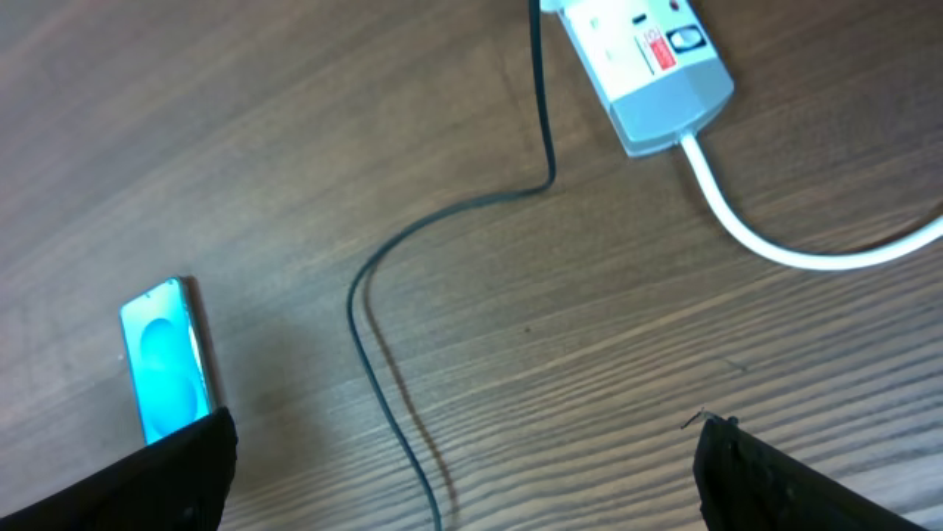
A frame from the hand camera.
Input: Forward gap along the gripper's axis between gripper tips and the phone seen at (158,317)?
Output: about 25.0 centimetres
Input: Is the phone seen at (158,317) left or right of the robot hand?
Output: left
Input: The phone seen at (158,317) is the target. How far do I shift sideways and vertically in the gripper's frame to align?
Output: 24.6 centimetres to the left, 12.3 centimetres down
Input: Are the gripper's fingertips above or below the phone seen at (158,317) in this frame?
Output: below
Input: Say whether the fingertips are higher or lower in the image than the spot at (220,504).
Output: higher
